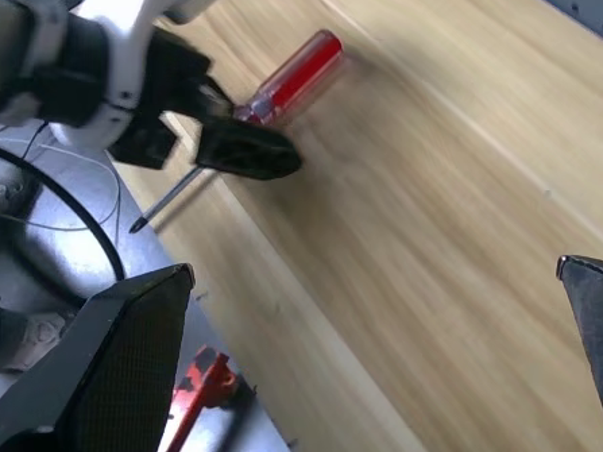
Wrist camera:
Of the spot at pixel (506, 208) and the spot at pixel (417, 80), which is a longer way from the camera?
A: the spot at pixel (506, 208) B: the spot at pixel (417, 80)
-> B: the spot at pixel (417, 80)
Estimate how far from the lens the spot at pixel (118, 362) is.
A: 16 mm B: 34 mm C: 73 mm
-> C: 73 mm
From where this photo was taken, how far away is the spot at pixel (316, 199)?
A: 150 mm B: 71 mm C: 314 mm
-> C: 314 mm
Tell me the distance between the spot at pixel (506, 208) and the spot at pixel (417, 80).
A: 67 mm B: 104 mm
-> B: 104 mm
From where this photo was taken, how far away is the spot at pixel (87, 404)?
A: 65 mm B: 32 mm
-> A: 65 mm
How far is the spot at pixel (390, 60) beyond the spot at pixel (325, 355) as seen from the camera?
A: 32 mm B: 71 mm C: 156 mm
-> B: 71 mm
